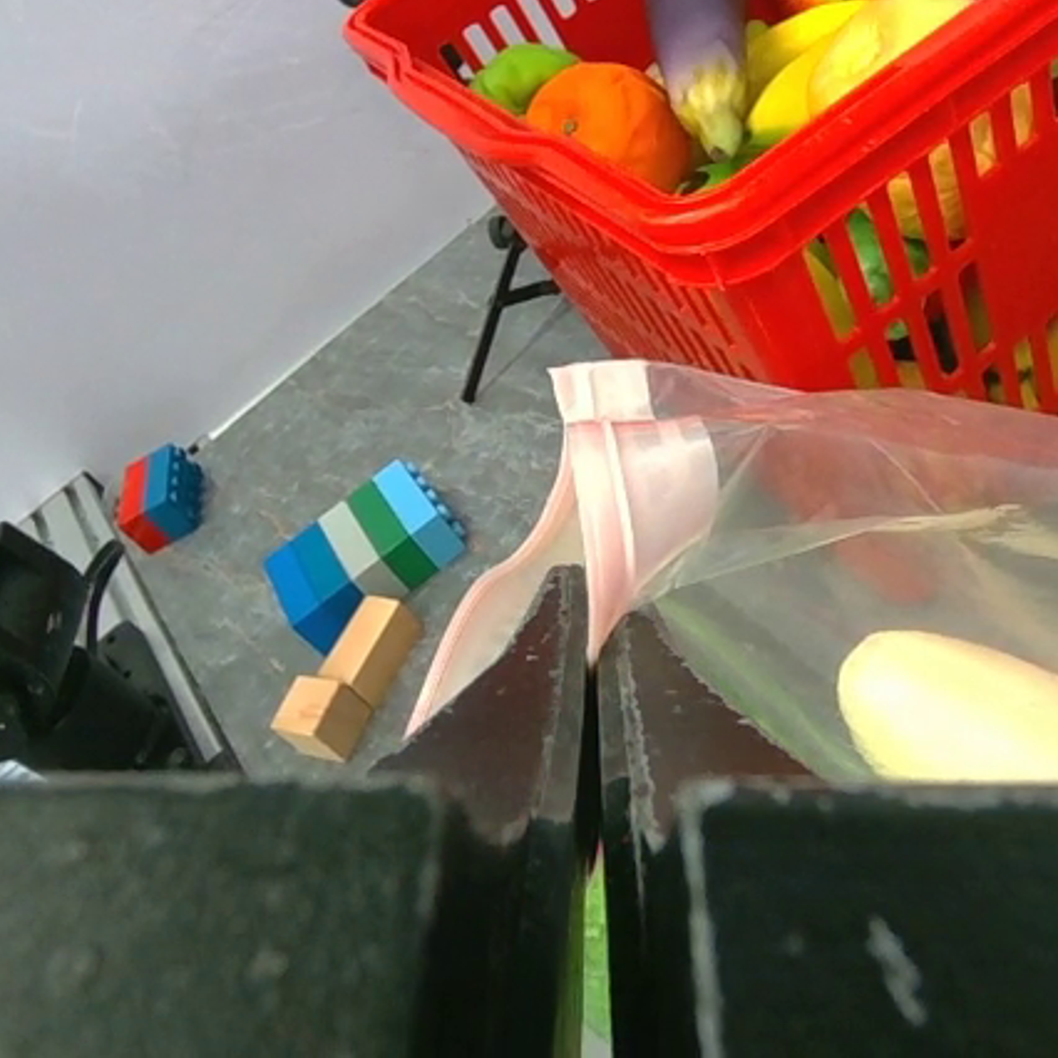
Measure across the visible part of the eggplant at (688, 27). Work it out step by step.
Real size ≈ 4.0 cm
Edges: (649, 27), (743, 27)
Apparent size = 743 - 649 = 94 px
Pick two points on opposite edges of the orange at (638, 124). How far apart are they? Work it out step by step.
Real size ≈ 6.6 cm
Edges: (551, 80), (692, 152)
Apparent size = √((692 - 551)² + (152 - 80)²) = 158 px
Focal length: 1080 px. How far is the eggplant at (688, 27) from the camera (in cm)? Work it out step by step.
Distance = focal length · real size / apparent size = 1080 · 4.0 / 94 = 46.0 cm
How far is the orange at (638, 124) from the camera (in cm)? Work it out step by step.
Distance = focal length · real size / apparent size = 1080 · 6.6 / 158 = 45.1 cm
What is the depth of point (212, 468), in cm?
75.4
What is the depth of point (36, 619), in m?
0.501
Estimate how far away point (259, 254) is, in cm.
83.1
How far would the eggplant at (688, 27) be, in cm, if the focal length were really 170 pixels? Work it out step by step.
Distance = focal length · real size / apparent size = 170 · 4.0 / 94 = 7.2 cm
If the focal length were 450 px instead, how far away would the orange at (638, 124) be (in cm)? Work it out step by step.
Distance = focal length · real size / apparent size = 450 · 6.6 / 158 = 18.8 cm
